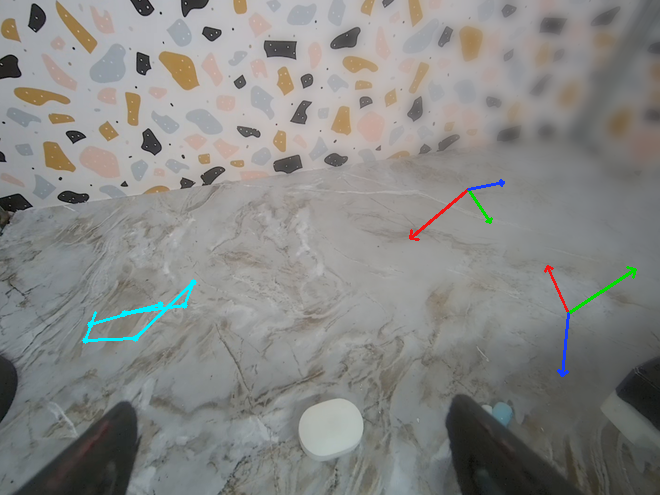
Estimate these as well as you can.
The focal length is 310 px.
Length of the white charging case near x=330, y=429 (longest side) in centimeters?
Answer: 5.9 cm
